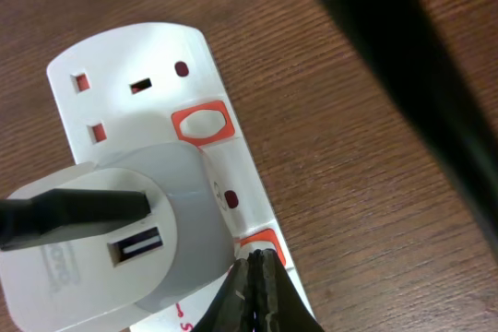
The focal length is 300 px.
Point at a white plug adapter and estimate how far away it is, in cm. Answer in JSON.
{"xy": [89, 284], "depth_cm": 7.7}
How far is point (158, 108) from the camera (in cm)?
11.6
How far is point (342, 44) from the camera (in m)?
0.141
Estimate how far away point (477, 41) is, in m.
0.137
